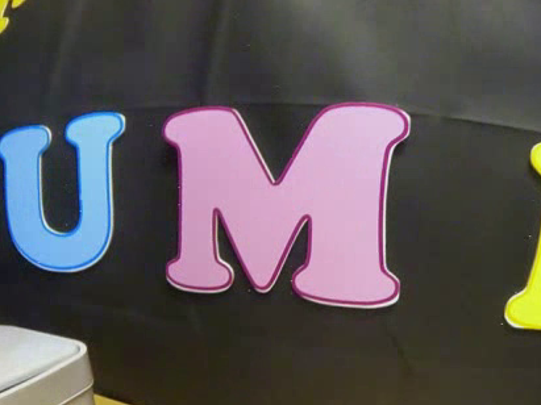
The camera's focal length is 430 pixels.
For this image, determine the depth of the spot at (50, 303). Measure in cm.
roughly 72 centimetres
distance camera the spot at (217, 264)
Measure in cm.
roughly 59 centimetres
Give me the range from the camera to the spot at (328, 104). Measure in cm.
roughly 55 centimetres
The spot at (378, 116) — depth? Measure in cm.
roughly 52 centimetres
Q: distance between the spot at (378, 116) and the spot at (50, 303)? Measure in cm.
roughly 68 centimetres
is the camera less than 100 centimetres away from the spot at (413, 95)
yes
